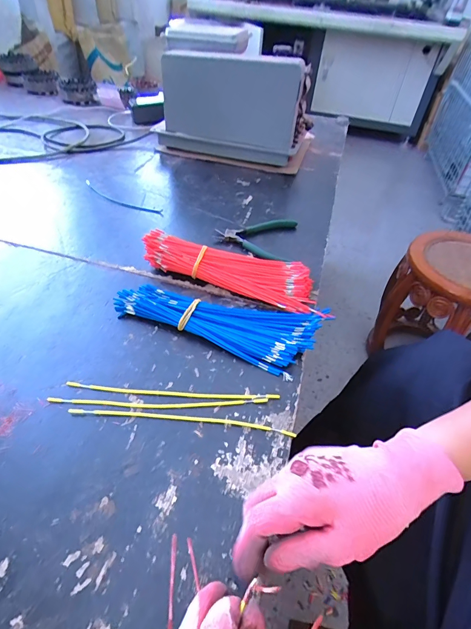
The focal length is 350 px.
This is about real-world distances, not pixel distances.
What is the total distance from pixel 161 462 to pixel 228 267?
0.894ft

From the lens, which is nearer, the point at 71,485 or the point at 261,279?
the point at 71,485

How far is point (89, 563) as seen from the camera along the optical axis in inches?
10.82

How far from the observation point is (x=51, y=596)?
25.9cm

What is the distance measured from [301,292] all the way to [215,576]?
33.2cm

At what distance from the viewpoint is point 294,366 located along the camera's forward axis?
41.3 centimetres

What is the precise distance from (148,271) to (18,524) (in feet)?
1.10

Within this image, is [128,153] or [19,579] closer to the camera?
[19,579]

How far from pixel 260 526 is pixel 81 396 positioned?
234 mm

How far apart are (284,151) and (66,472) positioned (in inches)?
28.90

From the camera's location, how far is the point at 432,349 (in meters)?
0.44

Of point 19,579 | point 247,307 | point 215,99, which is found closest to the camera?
point 19,579

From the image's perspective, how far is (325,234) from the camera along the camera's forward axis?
25.67 inches

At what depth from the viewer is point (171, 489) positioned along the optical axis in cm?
31.5

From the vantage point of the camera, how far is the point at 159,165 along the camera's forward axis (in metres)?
0.81

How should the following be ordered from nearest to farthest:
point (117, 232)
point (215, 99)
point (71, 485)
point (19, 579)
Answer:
point (19, 579) < point (71, 485) < point (117, 232) < point (215, 99)

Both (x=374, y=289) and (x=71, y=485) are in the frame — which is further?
(x=374, y=289)

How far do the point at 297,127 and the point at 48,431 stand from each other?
77.2cm

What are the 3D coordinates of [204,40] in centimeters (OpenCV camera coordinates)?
(-6.7, -58.7, 76.0)

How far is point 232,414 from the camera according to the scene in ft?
1.21

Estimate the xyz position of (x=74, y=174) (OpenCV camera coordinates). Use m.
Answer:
(-0.335, -0.292, 0.739)

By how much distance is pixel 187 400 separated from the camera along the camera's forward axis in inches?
14.92

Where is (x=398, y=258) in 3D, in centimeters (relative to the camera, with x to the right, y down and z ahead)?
(76.4, -26.3, 166.7)
